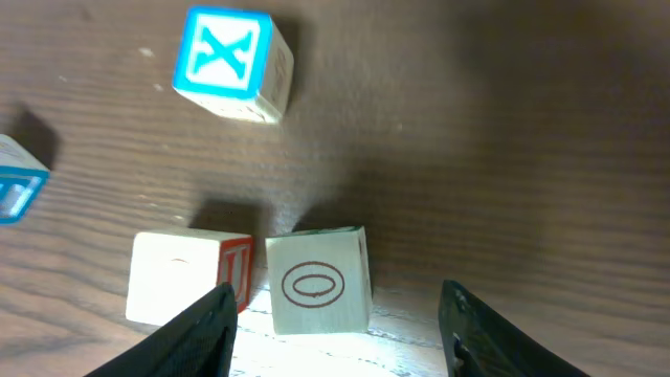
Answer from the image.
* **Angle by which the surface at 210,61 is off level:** 0°
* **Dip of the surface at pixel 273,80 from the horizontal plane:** 89°
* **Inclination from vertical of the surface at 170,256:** 88°
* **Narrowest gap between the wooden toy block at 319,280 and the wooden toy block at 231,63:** 43 millimeters
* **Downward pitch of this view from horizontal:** 81°
